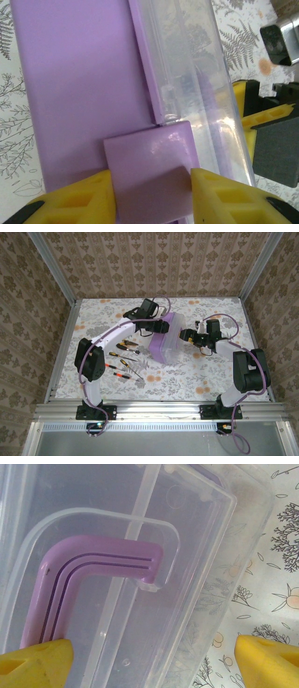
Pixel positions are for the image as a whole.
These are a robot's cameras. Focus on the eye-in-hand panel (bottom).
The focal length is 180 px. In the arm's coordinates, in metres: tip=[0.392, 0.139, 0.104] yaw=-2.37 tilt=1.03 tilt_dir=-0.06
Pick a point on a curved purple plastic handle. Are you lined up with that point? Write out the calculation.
Curved purple plastic handle: pixel (93, 564)
Going straight down, the gripper lands at: (231, 634)
Gap right in the image ~ -0.009 m
Gap up in the image ~ 0.039 m
Image right, in the arm's axes = (cos(yaw), sin(yaw)) = (cos(-2.37), sin(-2.37)) = (-0.717, -0.697)
Image up, in the arm's axes = (-sin(yaw), cos(yaw)) = (0.697, -0.717)
Move = gap right * image right + gap up * image up = -0.009 * (-0.717, -0.697) + 0.039 * (0.697, -0.717) = (0.034, -0.022) m
New position = tip + move = (0.392, 0.139) + (0.034, -0.022) = (0.426, 0.117) m
Length of the move = sqrt(0.034**2 + (-0.022)**2) = 0.040 m
Lined up (within 0.02 m)? 0.040 >= 0.02, so no
